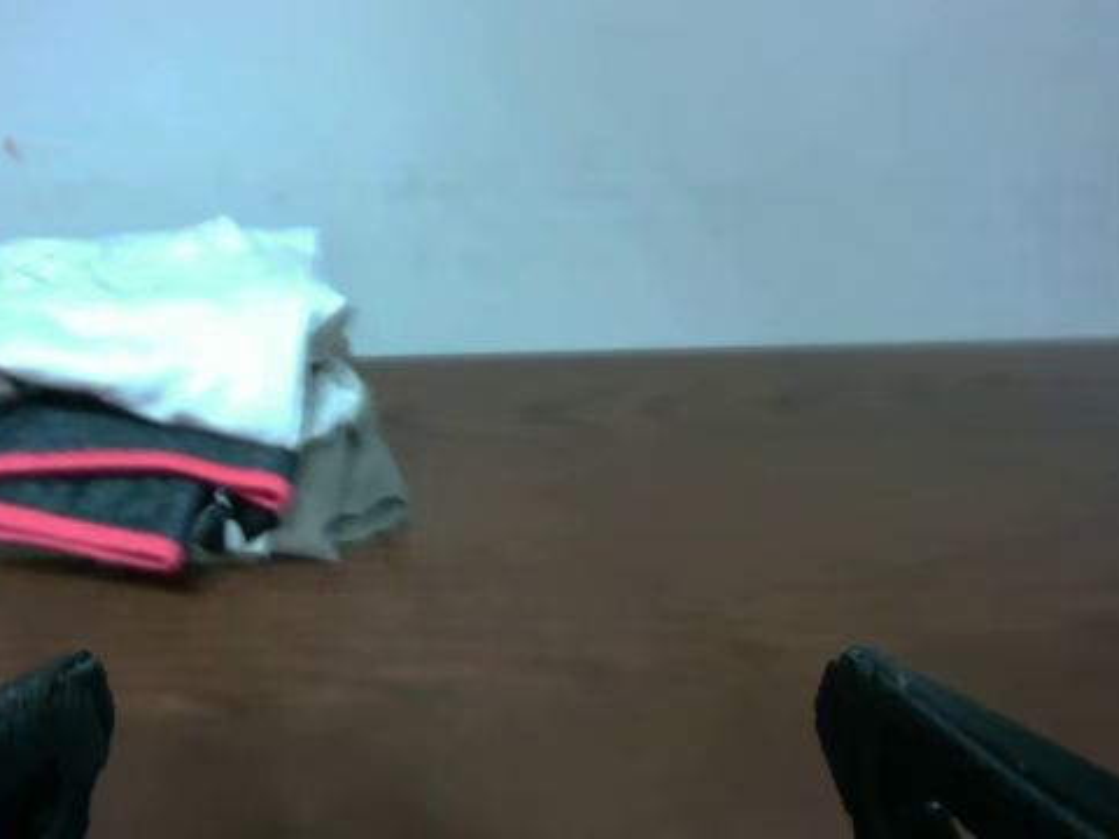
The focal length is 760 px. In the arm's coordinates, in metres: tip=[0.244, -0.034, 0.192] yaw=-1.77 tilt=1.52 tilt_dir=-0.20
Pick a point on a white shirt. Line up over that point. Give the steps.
White shirt: at (127, 327)
Spot straight below the gripper: below the picture
Error right in the picture ≈ -0.154 m
Error up in the picture ≈ 0.258 m
Picture right, in the arm's axes = (cos(yaw), sin(yaw)) = (cos(-1.77), sin(-1.77)) = (-0.198, -0.980)
Picture up, in the arm's axes = (-sin(yaw), cos(yaw)) = (0.980, -0.198)
Move = error right × picture right + error up × picture up = -0.154 × (-0.198, -0.980) + 0.258 × (0.980, -0.198) = (0.283, 0.100) m
Goal = tip + move = (0.244, -0.034) + (0.283, 0.100) = (0.527, 0.066) m
Length of the move = √(0.283² + 0.100²) = 0.300 m
Lined up already (within 0.02 m)? 0.300 ≥ 0.02, so no
